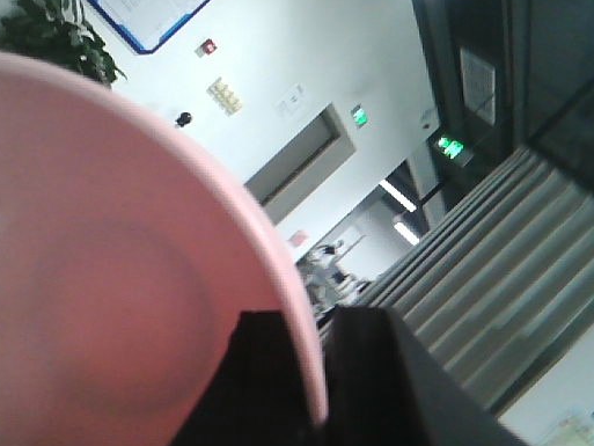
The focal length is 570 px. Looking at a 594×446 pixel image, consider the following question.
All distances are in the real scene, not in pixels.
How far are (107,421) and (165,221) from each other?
0.193 feet

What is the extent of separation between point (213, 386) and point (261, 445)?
0.050ft

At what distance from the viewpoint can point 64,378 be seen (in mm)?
160

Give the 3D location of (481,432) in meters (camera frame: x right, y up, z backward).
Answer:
(0.024, -0.028, -0.077)

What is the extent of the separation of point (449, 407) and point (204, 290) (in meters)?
0.085

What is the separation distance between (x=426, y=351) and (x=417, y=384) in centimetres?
1.0

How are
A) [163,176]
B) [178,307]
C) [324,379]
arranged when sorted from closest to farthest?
[324,379] < [163,176] < [178,307]

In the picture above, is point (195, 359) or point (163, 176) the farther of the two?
point (195, 359)

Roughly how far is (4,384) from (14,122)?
75 mm

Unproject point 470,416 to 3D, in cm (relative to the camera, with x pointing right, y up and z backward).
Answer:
(2.4, -2.7, -8.1)

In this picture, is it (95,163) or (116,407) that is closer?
(95,163)

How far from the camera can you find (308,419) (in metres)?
0.087

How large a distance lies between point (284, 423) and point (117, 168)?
7.7cm

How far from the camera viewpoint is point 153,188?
0.138m

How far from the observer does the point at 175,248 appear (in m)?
0.150

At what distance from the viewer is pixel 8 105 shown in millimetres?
116

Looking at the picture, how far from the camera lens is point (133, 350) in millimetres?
159

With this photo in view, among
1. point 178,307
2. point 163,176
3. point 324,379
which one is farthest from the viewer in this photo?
point 178,307

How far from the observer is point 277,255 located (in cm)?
10.0

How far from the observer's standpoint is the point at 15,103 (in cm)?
11.5

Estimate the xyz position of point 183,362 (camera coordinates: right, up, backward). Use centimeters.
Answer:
(-3.1, -3.8, -15.8)

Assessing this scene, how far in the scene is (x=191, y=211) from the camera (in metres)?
0.139

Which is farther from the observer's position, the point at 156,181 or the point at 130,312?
the point at 130,312
